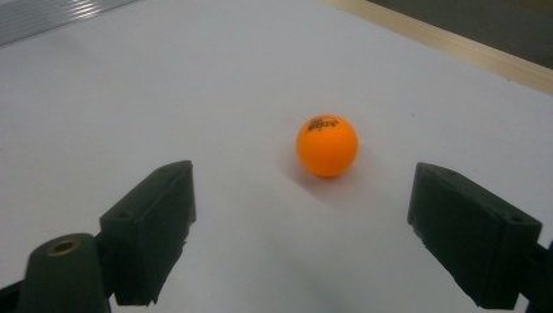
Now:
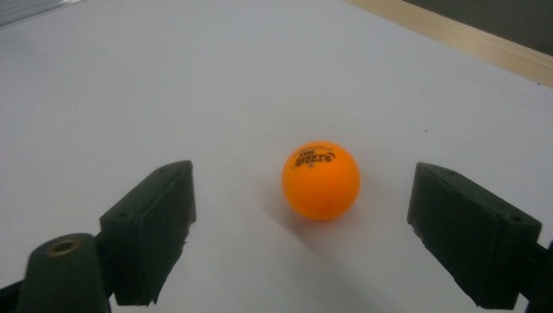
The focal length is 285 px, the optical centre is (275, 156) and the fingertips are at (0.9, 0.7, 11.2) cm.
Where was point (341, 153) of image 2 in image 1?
[342, 121]
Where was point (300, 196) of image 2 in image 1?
[311, 154]
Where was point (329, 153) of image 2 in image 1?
[333, 120]
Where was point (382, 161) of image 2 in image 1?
[377, 138]
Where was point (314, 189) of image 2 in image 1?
[323, 148]
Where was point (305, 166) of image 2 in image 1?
[316, 130]
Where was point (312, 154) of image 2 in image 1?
[320, 121]
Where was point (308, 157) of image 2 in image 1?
[318, 124]
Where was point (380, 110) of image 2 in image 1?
[375, 99]
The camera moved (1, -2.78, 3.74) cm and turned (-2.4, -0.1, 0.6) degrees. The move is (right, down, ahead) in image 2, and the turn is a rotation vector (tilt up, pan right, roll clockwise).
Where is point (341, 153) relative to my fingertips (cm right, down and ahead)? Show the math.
Match in image 1: (342, 121)
Lens distortion: small
Corrected for the turn = (342, 121) rotated by (2.4, 0.1, -0.6) degrees = (343, 108)
Shift in y = 108 - 153 = -45 px
Pixels from centre = 108 - 156 = -48 px
Depth = (focal length * move down - pixels from centre * move ahead) / shift = (285 * (-2.78) - (-48) * 3.74) / (-45) = (-792.3 - (-179.52)) / (-45) = -612.78 / (-45) = 13.6 cm
Right of the camera = (x - centre x) * depth / focal length = (341 - 275) * 13.6 / 285 = 3.1 cm
Down from the camera = (y - centre y) * depth / focal length = (153 - 156) * 13.6 / 285 = -0.1 cm
Offset = (right, down, depth) - fingertips = (3.1, -0.1, 13.6) - (0.9, 0.7, 11.2) = (2.2, -0.8, 2.4) cm
Between the fingers? no
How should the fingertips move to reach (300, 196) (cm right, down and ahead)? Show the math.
Match in image 1: (311, 154)
Lens distortion: small
Corrected for the turn = (311, 154) rotated by (2.4, 0.1, -0.6) degrees = (311, 142)
Shift in y = 142 - 196 = -54 px
Pixels from centre = 142 - 156 = -14 px
Depth = (focal length * move down - pixels from centre * move ahead) / shift = (285 * (-2.78) - (-14) * 3.74) / (-54) = (-792.3 - (-52.36)) / (-54) = -739.94 / (-54) = 13.7 cm
Right of the camera = (x - centre x) * depth / focal length = (300 - 275) * 13.7 / 285 = 1.2 cm
Down from the camera = (y - centre y) * depth / focal length = (196 - 156) * 13.7 / 285 = 1.9 cm
Offset = (right, down, depth) - fingertips = (1.2, 1.9, 13.7) - (0.9, 0.7, 11.2) = (0.3, 1.2, 2.5) cm
Between the fingers? no
